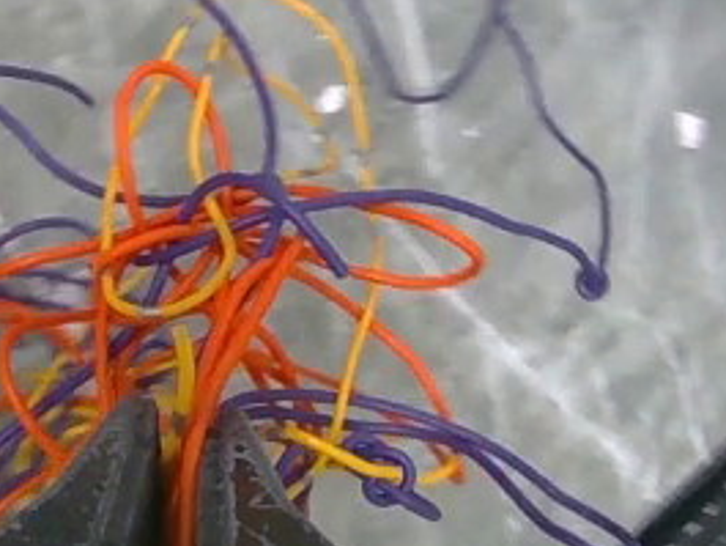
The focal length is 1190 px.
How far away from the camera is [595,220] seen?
0.32 meters

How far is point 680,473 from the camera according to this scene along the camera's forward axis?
0.32 m

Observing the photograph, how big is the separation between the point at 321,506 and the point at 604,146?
12.2cm

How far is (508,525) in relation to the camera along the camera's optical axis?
0.29 meters

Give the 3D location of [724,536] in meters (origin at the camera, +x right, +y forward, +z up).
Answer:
(0.093, 0.320, -0.069)

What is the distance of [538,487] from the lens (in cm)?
29.6

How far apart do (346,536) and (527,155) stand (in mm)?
107

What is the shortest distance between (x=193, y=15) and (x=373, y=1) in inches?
1.88

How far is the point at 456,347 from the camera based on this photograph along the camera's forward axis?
0.29m

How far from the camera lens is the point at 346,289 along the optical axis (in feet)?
0.92

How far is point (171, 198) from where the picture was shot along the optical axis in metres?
0.26

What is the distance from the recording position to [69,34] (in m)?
0.26

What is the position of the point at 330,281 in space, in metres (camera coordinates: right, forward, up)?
(-0.008, 0.278, -0.002)

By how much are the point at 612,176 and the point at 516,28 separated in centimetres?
4.6

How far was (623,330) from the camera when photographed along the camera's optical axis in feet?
1.03

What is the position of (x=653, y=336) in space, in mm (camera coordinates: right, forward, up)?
(75, 319, -17)
